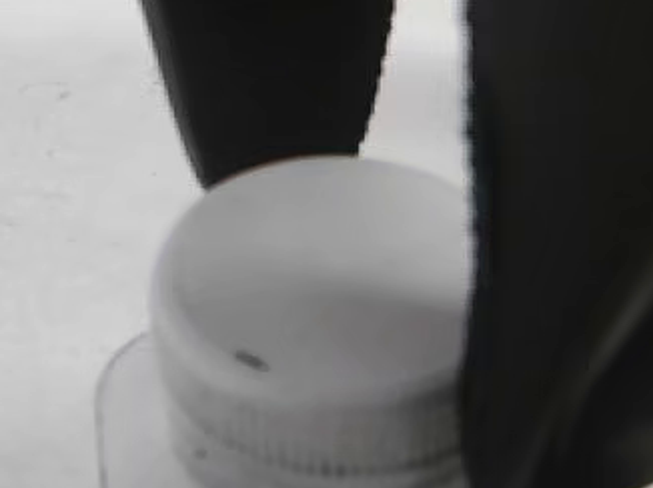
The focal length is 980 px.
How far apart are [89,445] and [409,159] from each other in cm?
14.3

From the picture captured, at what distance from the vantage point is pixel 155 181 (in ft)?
1.02

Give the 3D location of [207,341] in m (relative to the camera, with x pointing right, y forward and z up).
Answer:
(-0.011, 0.094, -0.009)

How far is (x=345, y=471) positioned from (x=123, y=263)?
19.9 cm

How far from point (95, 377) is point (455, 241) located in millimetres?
165

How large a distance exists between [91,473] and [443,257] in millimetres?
149

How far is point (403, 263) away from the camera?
0.337 feet

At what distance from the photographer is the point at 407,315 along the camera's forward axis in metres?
0.10

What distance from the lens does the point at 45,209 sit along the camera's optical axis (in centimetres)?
30.0

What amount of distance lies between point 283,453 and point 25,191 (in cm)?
23.4

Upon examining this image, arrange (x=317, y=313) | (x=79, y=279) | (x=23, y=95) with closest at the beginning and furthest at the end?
1. (x=317, y=313)
2. (x=79, y=279)
3. (x=23, y=95)

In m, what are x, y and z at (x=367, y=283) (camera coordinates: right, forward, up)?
(0.004, 0.100, -0.004)

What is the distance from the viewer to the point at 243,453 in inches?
3.71

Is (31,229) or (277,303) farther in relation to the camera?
(31,229)

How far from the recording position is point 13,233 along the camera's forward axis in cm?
29.1

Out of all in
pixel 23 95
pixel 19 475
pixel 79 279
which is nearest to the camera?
pixel 19 475

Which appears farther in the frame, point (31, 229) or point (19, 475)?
point (31, 229)

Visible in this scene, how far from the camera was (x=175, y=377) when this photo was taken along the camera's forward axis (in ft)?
0.32

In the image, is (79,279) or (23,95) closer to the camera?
(79,279)

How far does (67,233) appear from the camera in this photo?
0.955 ft

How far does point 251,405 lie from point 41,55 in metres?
0.30

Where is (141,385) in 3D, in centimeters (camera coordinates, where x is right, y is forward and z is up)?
(-2.3, 12.4, -1.8)

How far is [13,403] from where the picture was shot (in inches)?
9.54
